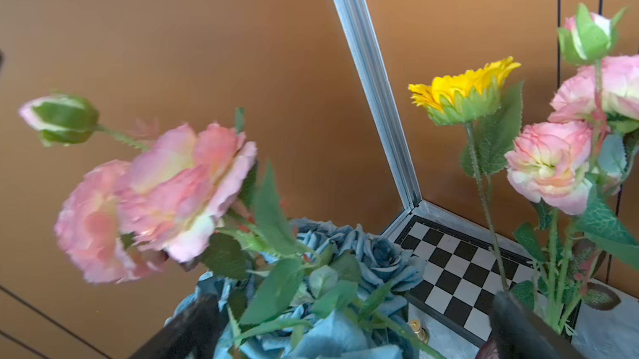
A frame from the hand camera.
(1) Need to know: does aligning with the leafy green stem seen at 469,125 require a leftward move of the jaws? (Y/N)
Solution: N
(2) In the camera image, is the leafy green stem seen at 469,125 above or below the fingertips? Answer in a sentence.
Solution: In the camera image, the leafy green stem seen at 469,125 is above the fingertips.
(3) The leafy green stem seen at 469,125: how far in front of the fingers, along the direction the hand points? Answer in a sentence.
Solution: Measured along the approach axis, the fingertips are short of the leafy green stem seen at 469,125 by 166 millimetres.
